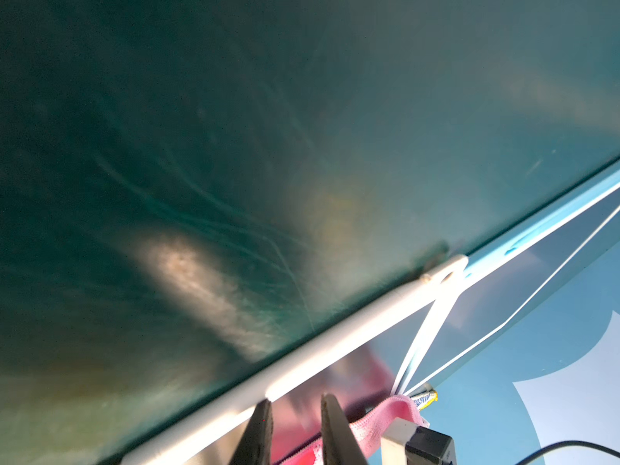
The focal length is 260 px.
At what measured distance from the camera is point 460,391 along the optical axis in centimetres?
56.0

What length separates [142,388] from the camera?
0.06 m

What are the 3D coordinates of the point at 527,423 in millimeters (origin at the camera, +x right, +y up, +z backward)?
(419, -344, -506)

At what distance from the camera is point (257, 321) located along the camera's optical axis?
0.07 m

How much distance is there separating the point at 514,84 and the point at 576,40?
1.5cm

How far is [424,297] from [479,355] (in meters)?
0.59

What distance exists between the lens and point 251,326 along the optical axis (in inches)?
2.67

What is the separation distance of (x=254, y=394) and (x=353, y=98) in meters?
0.09

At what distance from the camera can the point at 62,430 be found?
0.06 meters

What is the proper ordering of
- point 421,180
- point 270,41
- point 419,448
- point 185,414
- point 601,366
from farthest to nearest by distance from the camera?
point 601,366 > point 419,448 > point 185,414 > point 421,180 > point 270,41

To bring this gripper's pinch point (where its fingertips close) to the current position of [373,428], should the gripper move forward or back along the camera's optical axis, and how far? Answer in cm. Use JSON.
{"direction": "forward", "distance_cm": 11.9}

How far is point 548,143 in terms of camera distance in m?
0.07

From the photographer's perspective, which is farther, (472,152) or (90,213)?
(472,152)

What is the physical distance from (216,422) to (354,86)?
9.6 centimetres

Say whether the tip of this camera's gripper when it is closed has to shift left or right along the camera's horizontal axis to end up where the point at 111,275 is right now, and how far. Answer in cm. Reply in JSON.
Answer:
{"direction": "left", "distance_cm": 2.8}

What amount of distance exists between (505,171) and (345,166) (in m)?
0.05

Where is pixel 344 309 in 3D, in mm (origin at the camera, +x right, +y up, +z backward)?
(12, -25, -90)

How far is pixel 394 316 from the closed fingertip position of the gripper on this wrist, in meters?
0.04

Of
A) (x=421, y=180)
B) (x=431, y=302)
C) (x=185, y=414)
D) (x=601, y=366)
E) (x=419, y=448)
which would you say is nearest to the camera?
(x=421, y=180)

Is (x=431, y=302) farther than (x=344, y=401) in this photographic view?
No

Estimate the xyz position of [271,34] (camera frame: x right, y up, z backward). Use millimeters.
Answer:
(-5, 23, -32)

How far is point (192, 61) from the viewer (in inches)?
1.18

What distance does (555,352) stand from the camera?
0.51m

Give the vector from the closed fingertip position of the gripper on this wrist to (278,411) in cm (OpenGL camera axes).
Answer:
(-1.0, -2.0, -1.7)

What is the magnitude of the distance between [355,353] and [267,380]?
0.05 metres

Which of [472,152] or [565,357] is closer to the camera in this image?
[472,152]

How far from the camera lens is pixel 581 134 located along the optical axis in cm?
8.2
